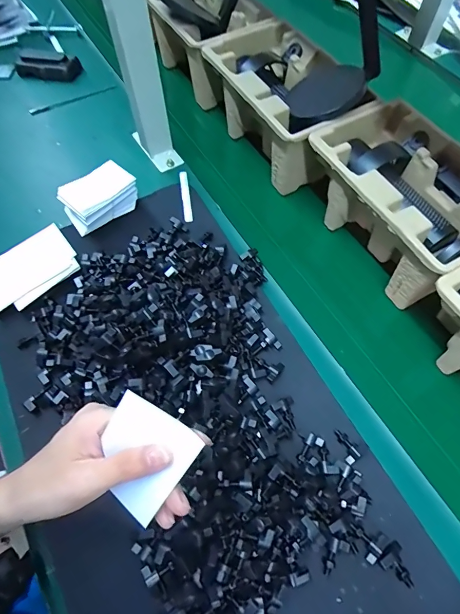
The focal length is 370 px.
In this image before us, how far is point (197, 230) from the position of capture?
495mm

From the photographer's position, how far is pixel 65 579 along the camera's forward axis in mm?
327

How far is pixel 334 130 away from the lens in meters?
0.437

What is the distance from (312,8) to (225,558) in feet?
4.010

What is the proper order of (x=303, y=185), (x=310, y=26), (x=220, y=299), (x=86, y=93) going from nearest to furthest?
(x=220, y=299) → (x=303, y=185) → (x=86, y=93) → (x=310, y=26)

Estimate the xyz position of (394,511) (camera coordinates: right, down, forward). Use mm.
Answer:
(151, 187, 335)

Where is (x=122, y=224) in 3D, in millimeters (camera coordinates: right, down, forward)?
(-145, -111, 505)

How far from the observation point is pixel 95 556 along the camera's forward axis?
0.337 metres

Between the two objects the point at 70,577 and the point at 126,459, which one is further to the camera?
the point at 70,577

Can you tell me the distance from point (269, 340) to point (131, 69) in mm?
357

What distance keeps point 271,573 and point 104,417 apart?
8.11 inches

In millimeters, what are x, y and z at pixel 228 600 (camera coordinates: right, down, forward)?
(-1, 241, 302)

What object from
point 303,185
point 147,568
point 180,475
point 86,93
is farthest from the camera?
point 86,93

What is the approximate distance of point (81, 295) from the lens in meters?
0.431

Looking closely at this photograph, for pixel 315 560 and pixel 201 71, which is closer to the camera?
pixel 315 560

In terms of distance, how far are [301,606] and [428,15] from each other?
2.829 ft

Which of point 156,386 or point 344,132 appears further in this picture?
point 344,132

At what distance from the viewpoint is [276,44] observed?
0.559 m

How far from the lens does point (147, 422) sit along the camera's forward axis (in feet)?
0.776

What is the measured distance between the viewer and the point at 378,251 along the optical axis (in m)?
0.474

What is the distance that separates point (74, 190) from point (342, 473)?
0.457m

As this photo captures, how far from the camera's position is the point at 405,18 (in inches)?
27.69

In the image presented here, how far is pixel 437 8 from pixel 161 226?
0.605 m
